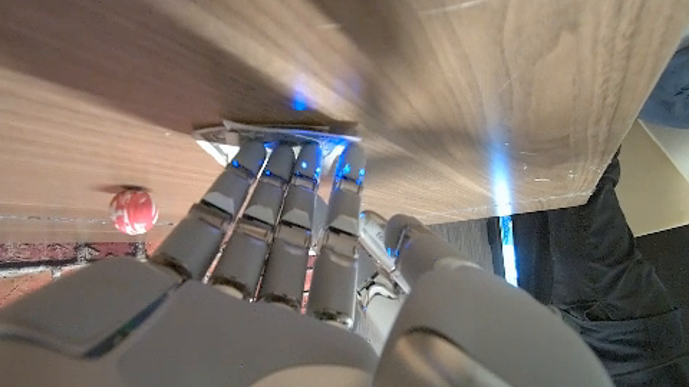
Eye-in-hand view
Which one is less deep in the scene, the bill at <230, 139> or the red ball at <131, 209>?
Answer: bill
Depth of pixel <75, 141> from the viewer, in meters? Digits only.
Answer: 0.147
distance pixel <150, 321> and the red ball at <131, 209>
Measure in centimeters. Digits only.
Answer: 20.4
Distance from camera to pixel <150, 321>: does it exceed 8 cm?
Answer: no
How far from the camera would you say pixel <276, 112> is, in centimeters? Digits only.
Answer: 14.2
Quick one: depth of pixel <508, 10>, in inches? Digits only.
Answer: 4.0
